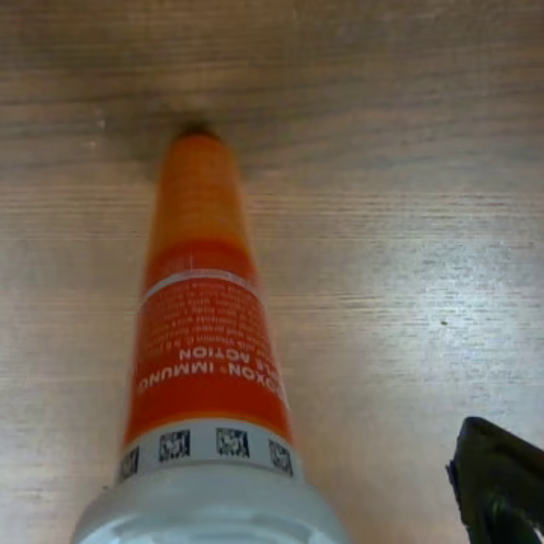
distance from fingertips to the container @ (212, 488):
3.7 centimeters.
